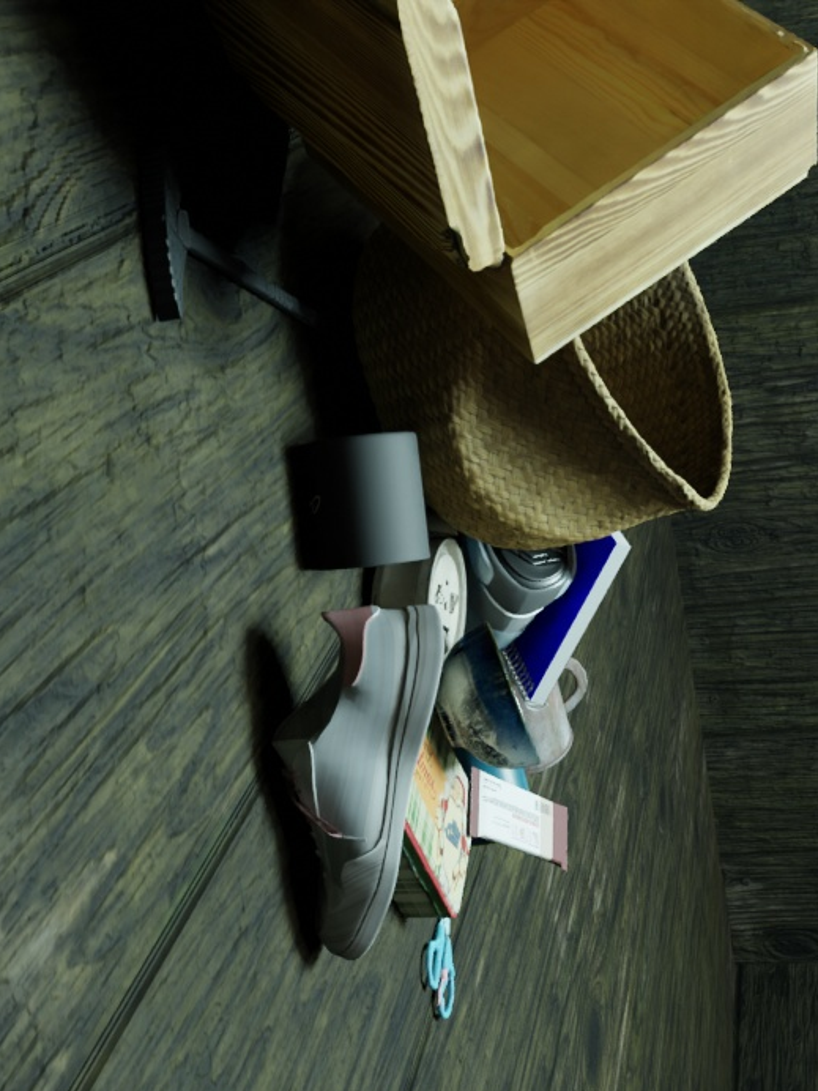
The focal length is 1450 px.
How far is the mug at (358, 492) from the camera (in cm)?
100.9
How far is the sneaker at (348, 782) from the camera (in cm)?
90.5
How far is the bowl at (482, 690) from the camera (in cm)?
108.6
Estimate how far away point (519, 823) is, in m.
1.19
